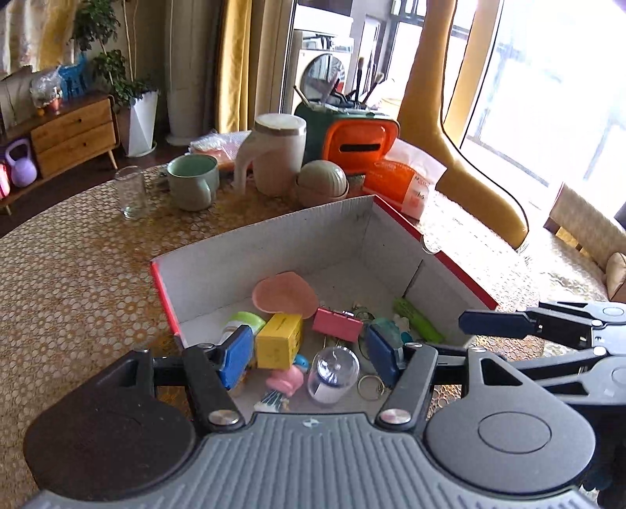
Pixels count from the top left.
<question>From the viewpoint of this shot, is the box at <274, 255> under 0.24 m away? (yes/no)</question>
<answer>no</answer>
<question>From the viewpoint of this shot, is the yellow block at <279, 342> under 0.1 m away? (yes/no)</question>
<answer>no</answer>
<question>From the viewpoint of this shot, is the surface at <455, 273> under 0.1 m away? (yes/no)</question>
<answer>no</answer>
<question>From the viewpoint of this shot, is the surface at <162, 268> under 0.16 m away? (yes/no)</question>
<answer>no</answer>
